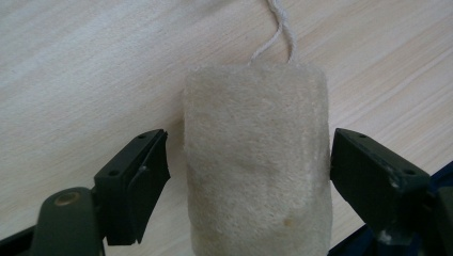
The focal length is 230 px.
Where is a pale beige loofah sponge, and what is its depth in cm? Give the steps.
Position in the image: (256, 160)
Edges: (186, 162), (329, 157)
Size in pixels = sqrt((329 - 186)^2 + (162 - 157)^2) = 143 px
Actual size ≈ 5.1 cm
Distance = focal length * actual size / size in pixels = 230 * 5.1 / 143 = 8.2 cm
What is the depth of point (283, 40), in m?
0.130
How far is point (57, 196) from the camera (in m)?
0.063
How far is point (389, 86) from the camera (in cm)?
15.5
